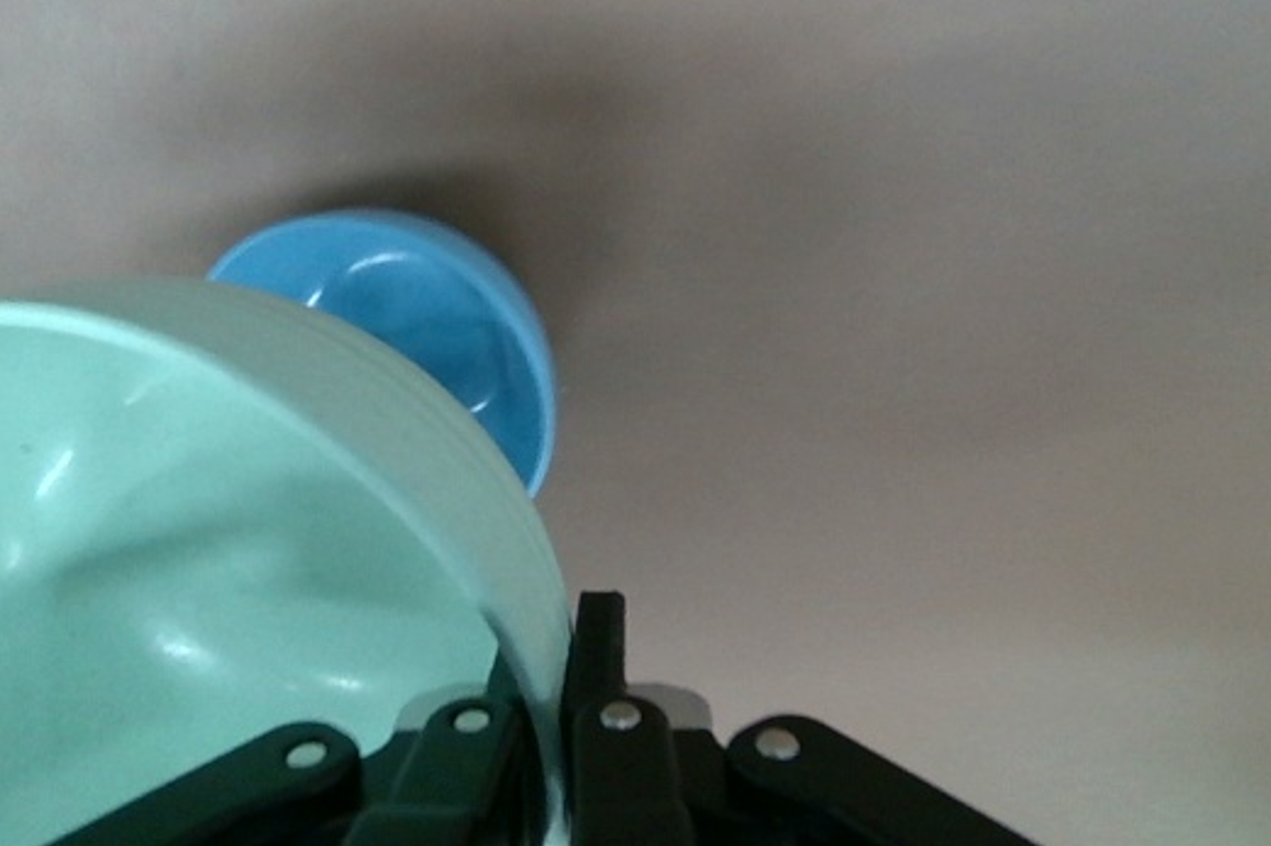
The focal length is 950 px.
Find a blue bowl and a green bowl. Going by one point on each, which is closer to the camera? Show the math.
Blue bowl: pixel (418, 320), depth ≈ 33.4 cm
Green bowl: pixel (162, 566), depth ≈ 19.1 cm
Depths: 19.1 < 33.4
Answer: green bowl
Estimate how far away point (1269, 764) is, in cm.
38.3
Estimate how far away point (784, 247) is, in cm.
33.4
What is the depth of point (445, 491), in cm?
12.8
